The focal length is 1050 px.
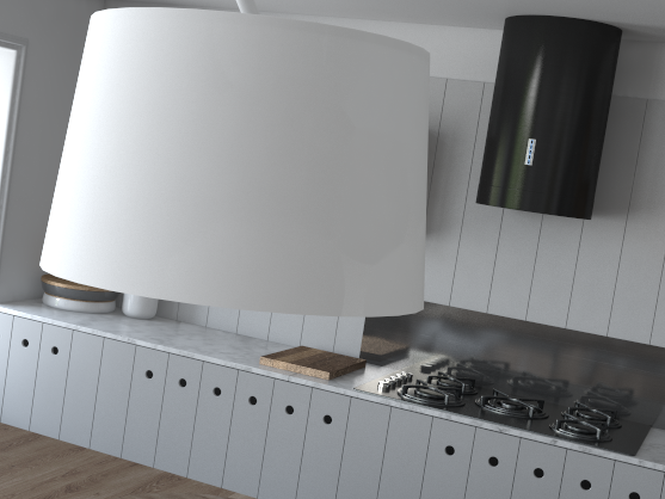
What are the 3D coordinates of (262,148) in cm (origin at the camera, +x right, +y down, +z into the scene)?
(-7, -10, 103)

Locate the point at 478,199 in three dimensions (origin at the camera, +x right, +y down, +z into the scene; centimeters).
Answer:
(53, -18, 388)

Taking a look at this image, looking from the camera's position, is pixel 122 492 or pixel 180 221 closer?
pixel 180 221

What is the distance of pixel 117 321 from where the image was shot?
4.46 metres

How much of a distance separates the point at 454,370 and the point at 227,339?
95 centimetres

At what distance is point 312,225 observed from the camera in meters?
1.05

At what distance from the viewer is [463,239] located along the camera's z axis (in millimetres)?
4222

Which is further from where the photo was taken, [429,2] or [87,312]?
[87,312]

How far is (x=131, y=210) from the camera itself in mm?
1045

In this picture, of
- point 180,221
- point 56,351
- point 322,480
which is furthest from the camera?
point 56,351

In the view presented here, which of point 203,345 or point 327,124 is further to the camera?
point 203,345

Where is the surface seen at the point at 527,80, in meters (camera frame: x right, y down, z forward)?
(0.67, -0.59, 3.71)

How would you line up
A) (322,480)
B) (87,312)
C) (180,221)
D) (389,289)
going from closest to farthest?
(180,221) < (389,289) < (322,480) < (87,312)

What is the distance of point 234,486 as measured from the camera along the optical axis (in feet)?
13.1

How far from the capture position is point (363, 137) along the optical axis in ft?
3.52

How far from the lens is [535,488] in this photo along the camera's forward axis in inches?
140

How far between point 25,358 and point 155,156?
3.52 m

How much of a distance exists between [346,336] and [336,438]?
0.67 metres

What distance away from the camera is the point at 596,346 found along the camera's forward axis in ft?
13.3

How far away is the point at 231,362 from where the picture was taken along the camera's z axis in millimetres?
3982

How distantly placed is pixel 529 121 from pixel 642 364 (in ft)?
3.36

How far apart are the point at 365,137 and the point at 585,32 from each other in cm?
278

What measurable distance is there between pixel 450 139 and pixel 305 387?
116cm
